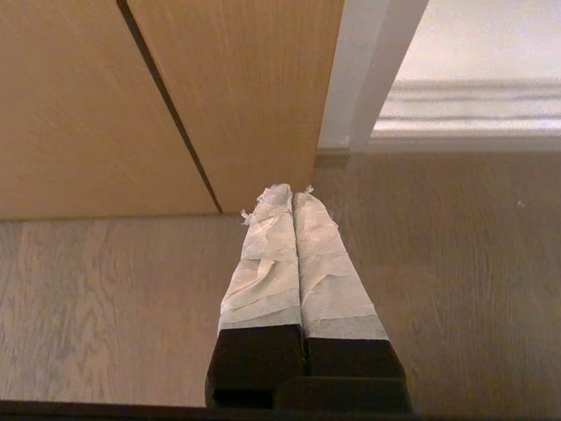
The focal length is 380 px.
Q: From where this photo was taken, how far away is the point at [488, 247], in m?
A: 0.710
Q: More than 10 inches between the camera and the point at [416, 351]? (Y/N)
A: Y.
